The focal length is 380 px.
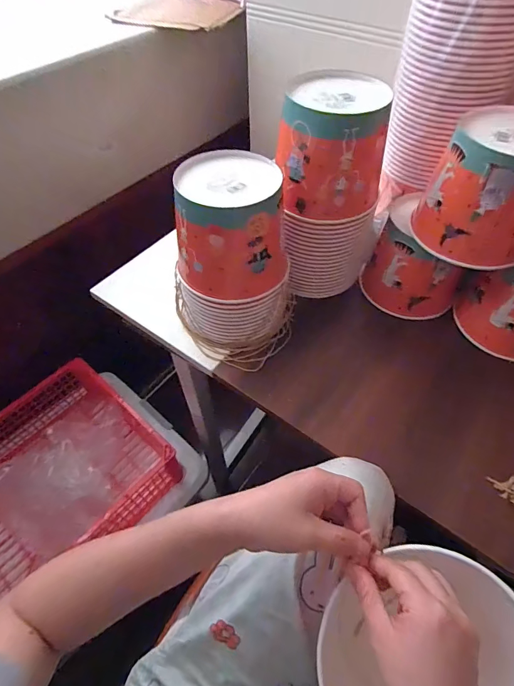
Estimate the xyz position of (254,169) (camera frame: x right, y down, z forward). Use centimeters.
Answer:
(-0.3, -22.1, 48.2)

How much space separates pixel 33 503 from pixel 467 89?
0.976m

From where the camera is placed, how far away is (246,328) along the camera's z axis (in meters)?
0.568

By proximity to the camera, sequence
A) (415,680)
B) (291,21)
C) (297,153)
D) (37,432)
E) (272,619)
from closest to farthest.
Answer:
(415,680) < (272,619) < (297,153) < (291,21) < (37,432)

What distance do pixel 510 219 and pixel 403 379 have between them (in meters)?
0.243

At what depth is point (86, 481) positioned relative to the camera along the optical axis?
737 millimetres

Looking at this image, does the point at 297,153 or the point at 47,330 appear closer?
the point at 297,153

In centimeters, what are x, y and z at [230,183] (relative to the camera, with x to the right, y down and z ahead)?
(-3.3, -19.8, 46.9)

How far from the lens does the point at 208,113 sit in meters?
1.034

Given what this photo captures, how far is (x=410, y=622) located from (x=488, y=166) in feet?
1.442

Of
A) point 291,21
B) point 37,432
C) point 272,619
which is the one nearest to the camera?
point 272,619

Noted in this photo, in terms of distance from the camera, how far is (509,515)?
1.443ft

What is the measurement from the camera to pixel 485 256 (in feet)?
1.622

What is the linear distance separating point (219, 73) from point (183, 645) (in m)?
1.174

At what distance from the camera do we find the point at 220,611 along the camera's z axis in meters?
0.408

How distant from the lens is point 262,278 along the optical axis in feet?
1.675

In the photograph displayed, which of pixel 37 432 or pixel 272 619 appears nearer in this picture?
pixel 272 619

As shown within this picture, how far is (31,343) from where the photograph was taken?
3.225 feet

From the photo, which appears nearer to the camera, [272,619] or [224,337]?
[272,619]

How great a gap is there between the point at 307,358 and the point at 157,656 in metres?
0.424

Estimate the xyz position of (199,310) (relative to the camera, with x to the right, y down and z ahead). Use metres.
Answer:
(-0.086, -0.049, 0.566)

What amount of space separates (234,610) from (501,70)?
710 mm

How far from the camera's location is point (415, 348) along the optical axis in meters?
0.585
